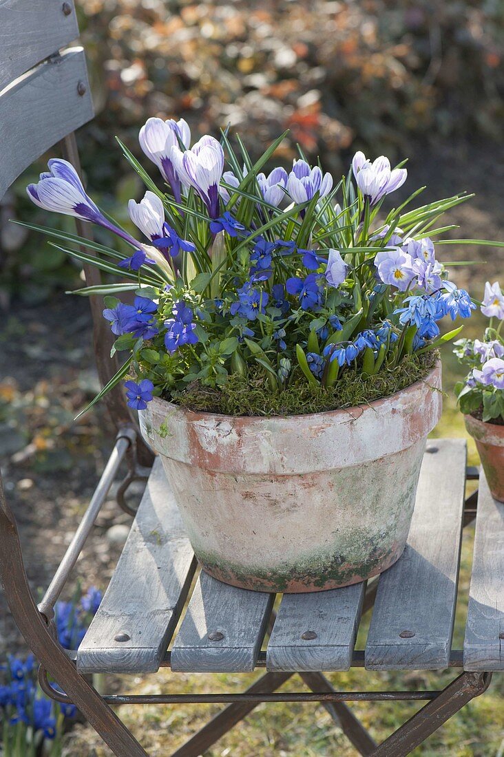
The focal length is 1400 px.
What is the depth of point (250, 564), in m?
1.302
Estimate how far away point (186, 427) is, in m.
1.249
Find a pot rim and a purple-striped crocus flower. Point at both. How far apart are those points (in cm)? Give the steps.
Pot rim: at (303, 416), depth ≈ 122.0 cm
Purple-striped crocus flower: at (69, 197), depth ≈ 123.1 cm
Gap across the image ≈ 28.2 cm
Depth gap = 123.1 − 122.0 = 1.1 cm
Total distance = √(gap across the image² + depth gap²) = √(28.2² + 1.1²) = 28.2 cm
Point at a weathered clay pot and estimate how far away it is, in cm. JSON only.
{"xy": [296, 486], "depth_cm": 124.8}
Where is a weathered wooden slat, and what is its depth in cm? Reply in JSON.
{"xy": [422, 570], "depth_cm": 134.5}
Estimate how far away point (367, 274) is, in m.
1.310
